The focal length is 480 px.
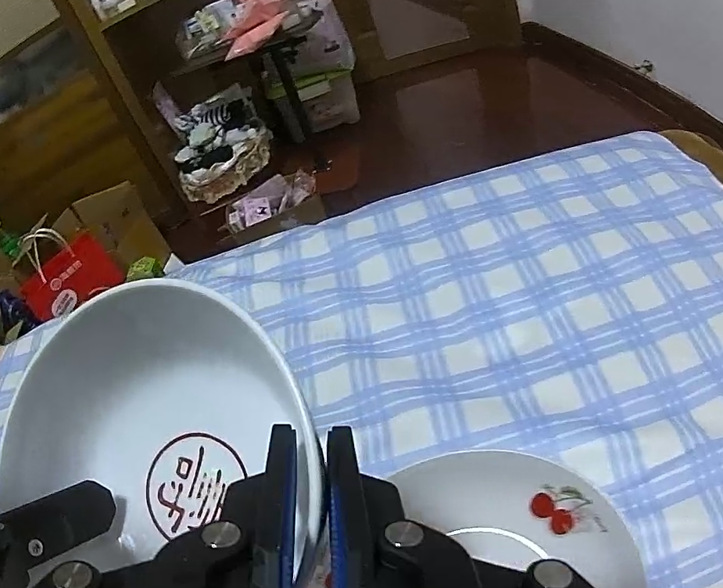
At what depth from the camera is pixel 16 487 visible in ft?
0.395

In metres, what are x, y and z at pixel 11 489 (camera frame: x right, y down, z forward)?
(-0.114, 0.064, 0.119)

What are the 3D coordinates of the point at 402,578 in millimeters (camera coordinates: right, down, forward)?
(8, 49, 73)

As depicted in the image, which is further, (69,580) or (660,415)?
(660,415)

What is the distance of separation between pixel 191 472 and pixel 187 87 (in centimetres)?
150.8

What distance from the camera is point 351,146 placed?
1.496m

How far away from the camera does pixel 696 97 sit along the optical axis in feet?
3.603

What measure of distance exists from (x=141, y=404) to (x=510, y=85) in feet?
6.030

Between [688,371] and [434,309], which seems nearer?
[688,371]

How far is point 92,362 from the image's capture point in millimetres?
142

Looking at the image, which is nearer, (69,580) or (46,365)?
(69,580)

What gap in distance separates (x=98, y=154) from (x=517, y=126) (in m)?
1.312

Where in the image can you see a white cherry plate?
(504,540)

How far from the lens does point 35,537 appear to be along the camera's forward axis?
0.335 feet

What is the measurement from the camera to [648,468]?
241mm

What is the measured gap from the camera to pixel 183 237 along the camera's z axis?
4.604 feet

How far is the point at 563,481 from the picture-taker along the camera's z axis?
0.224 m

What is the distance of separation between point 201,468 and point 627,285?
1.086 ft
